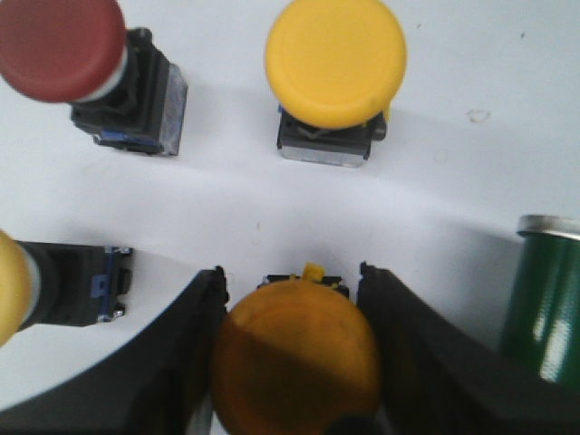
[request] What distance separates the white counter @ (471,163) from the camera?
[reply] Close to 19.0cm.
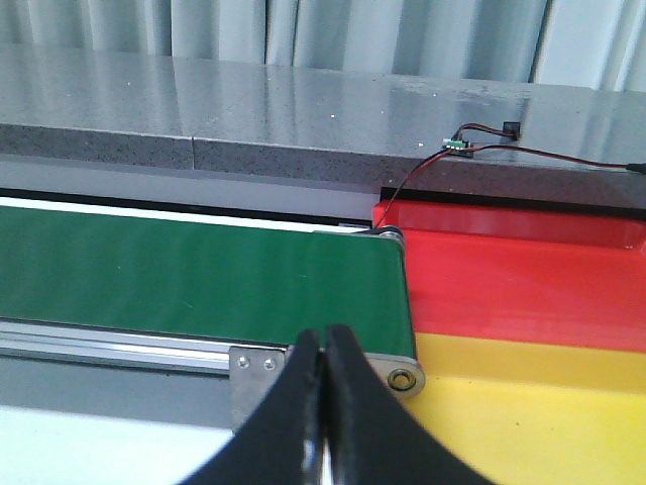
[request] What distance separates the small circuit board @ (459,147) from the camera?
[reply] Close to 56.0cm.
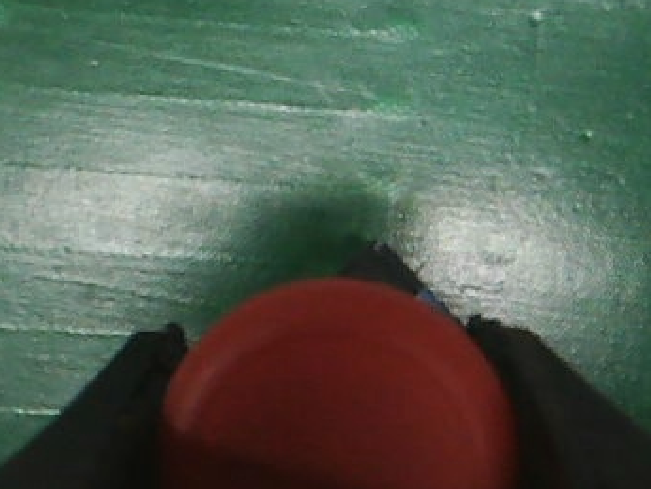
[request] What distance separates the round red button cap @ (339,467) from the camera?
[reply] Close to 9.8cm.
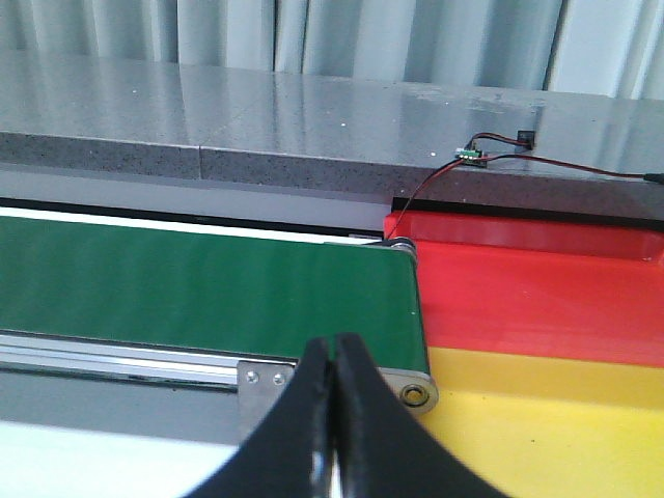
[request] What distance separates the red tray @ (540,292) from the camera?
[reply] Close to 50.6cm.
